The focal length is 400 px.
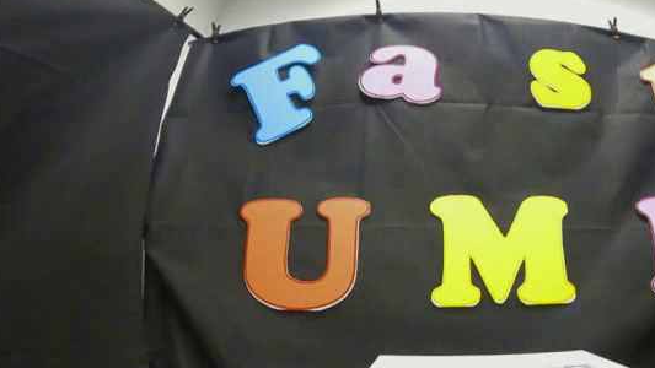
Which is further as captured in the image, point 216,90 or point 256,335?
point 216,90

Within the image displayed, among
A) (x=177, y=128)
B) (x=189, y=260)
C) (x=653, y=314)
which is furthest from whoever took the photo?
(x=177, y=128)

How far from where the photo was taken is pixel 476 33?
1.081 metres

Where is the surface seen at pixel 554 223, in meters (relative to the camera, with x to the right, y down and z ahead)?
(0.521, 0.083, 0.795)

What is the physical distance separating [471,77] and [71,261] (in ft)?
3.725

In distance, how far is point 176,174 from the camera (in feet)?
3.486

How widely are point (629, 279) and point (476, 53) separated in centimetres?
81.5

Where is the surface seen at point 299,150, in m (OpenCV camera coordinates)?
(-0.075, -0.102, 1.023)

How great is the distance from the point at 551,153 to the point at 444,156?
272 millimetres

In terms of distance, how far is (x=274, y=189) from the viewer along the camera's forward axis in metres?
0.991

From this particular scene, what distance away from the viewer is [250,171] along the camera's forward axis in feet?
3.366

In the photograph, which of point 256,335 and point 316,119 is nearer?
point 256,335

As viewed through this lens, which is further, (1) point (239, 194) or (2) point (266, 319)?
(1) point (239, 194)

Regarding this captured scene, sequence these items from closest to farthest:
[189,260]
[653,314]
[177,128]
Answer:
[653,314]
[189,260]
[177,128]

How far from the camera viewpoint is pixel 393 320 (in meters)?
0.797

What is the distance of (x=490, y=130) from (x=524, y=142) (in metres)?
0.091

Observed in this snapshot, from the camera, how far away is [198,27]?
4.277 feet

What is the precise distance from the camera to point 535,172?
33.75 inches

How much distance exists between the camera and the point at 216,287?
0.917 metres

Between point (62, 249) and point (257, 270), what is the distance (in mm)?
490

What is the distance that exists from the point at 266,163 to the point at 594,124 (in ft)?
2.868

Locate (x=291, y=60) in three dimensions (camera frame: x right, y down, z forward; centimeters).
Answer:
(-12.0, -43.4, 115.5)

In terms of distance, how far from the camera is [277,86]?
3.687 feet
